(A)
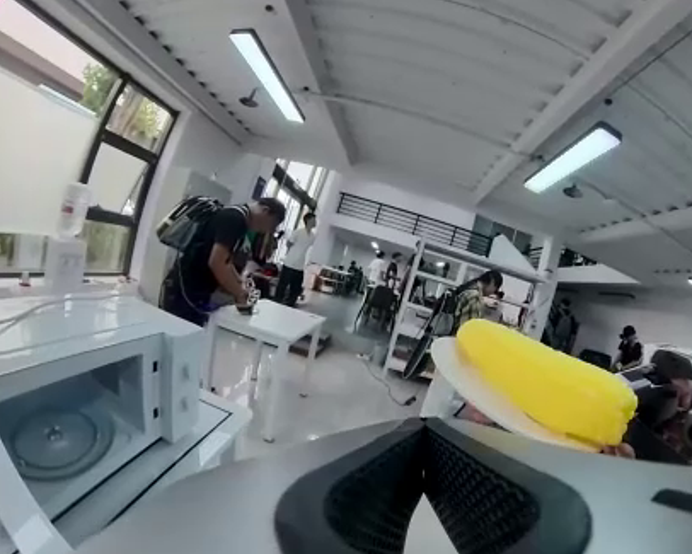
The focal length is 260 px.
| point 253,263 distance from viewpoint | 5.0 m |
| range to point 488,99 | 1.8 m |
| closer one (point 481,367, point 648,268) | Point 481,367 |
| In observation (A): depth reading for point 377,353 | 3.7 m |
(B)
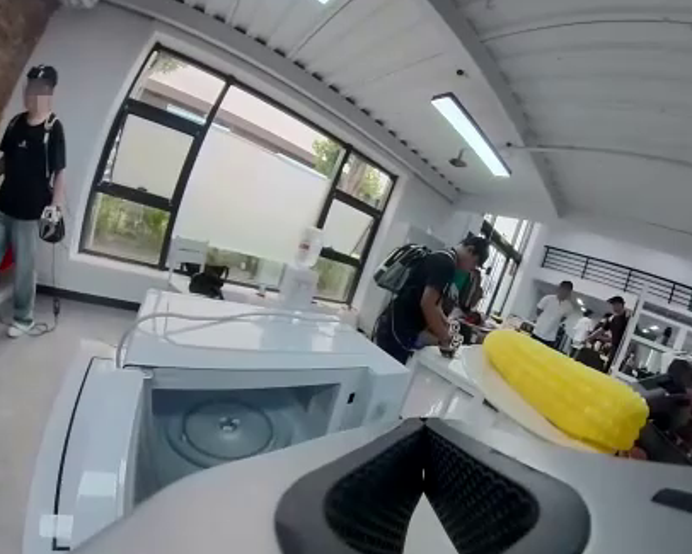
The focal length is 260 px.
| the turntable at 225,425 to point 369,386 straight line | 0.3 m |
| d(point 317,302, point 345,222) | 1.2 m |
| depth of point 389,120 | 3.0 m |
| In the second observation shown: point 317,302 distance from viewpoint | 3.7 m |
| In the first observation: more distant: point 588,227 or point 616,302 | Point 616,302 |
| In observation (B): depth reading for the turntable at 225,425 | 0.5 m |
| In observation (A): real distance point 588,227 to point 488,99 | 3.0 m |
